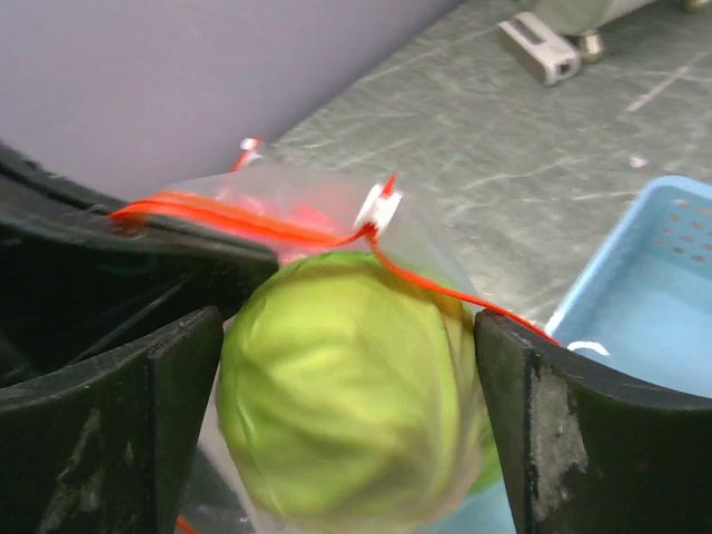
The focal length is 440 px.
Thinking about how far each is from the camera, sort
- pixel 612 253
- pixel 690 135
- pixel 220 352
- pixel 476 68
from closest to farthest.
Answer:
pixel 220 352
pixel 612 253
pixel 690 135
pixel 476 68

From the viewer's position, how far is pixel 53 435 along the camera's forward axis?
2.70 inches

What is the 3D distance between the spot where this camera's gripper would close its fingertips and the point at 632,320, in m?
0.284

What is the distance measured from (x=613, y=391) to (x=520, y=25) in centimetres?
52.5

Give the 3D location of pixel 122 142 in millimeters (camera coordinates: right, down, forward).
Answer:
(-263, -132, 473)

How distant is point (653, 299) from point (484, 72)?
0.314 meters

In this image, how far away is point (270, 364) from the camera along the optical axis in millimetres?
121

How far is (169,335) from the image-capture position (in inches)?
4.52

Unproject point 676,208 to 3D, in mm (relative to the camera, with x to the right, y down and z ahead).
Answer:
(220, -39, 305)

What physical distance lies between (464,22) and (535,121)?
199mm

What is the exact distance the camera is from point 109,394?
84mm

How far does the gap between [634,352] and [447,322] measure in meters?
0.263

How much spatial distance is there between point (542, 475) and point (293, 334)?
7.0 centimetres

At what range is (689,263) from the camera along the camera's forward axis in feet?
1.093

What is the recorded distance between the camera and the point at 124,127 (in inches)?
18.23

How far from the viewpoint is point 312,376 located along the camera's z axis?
0.116m

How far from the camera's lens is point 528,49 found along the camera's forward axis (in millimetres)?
469

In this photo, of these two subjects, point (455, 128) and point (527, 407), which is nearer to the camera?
point (527, 407)

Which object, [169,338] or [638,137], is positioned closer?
[169,338]

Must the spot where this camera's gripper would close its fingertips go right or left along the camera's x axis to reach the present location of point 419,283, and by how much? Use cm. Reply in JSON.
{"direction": "right", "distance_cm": 2.0}

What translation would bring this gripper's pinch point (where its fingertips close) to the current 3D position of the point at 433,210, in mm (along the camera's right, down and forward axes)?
(71, -69, 284)

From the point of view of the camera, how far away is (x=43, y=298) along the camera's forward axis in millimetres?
111

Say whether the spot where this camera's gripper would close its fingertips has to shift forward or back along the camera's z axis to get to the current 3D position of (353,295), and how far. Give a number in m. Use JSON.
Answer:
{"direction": "back", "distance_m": 0.020}

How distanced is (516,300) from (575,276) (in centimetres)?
5.3

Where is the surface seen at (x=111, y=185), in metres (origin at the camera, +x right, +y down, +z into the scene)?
(-0.289, -0.090, 0.497)

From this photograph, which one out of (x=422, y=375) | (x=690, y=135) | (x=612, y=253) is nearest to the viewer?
(x=422, y=375)

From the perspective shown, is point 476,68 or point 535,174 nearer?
point 535,174
